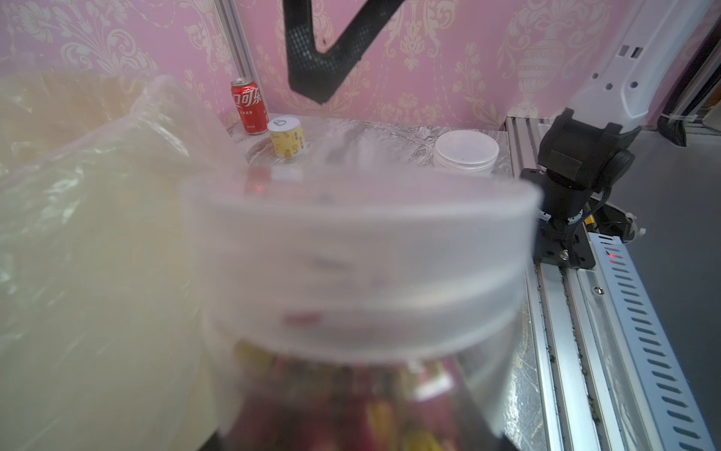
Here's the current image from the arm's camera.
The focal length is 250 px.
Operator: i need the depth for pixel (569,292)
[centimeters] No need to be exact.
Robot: 33 cm
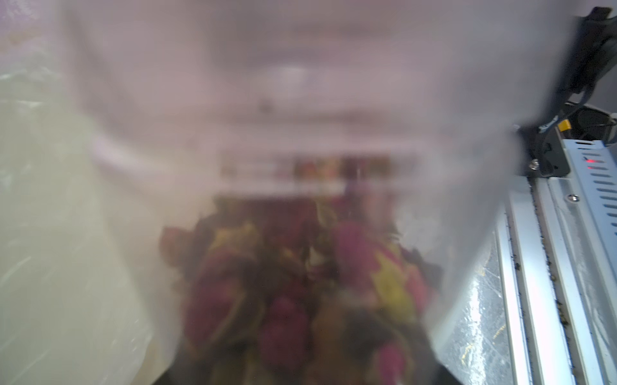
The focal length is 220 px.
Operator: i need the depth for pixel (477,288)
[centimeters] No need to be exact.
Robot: 23 cm
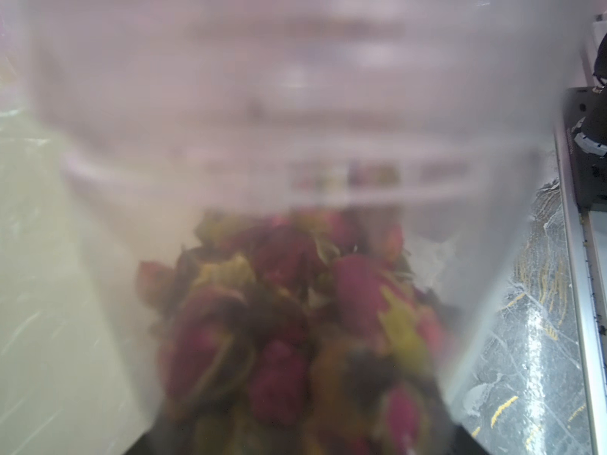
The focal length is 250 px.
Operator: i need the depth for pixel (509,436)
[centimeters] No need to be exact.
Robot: 20 cm
